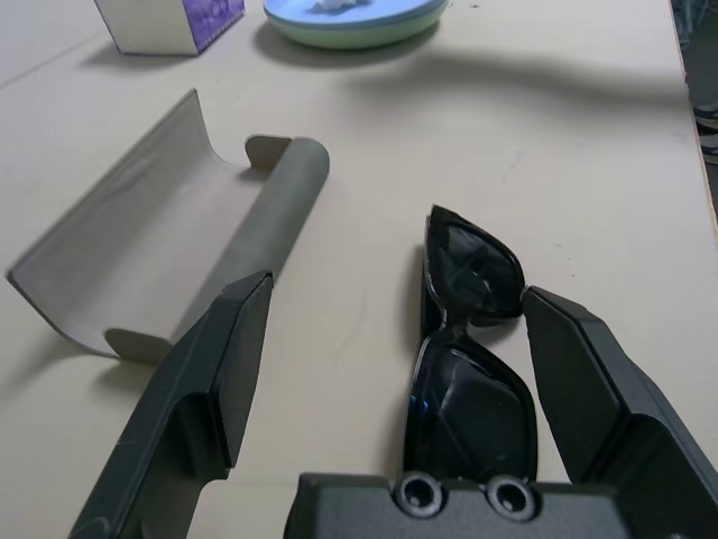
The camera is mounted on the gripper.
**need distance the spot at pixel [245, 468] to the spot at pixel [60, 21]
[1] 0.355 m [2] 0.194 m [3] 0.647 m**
[3]

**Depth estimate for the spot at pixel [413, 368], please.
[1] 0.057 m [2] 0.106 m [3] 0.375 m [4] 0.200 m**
[4]

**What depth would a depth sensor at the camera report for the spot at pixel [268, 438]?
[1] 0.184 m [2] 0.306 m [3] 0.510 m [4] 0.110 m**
[1]

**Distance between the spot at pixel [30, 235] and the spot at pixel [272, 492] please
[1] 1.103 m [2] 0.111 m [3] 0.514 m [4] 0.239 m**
[4]

